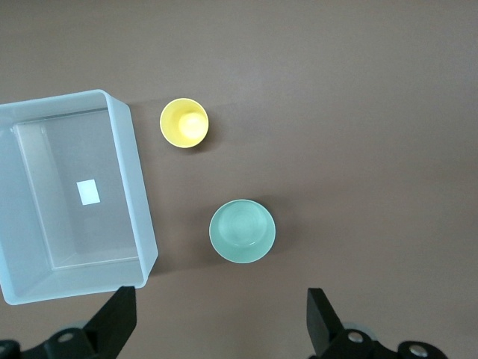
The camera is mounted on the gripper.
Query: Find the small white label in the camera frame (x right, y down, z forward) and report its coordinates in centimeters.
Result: -29.8, 0.9, 55.5
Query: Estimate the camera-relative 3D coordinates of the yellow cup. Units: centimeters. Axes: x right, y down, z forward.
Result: -10.6, -11.4, 52.8
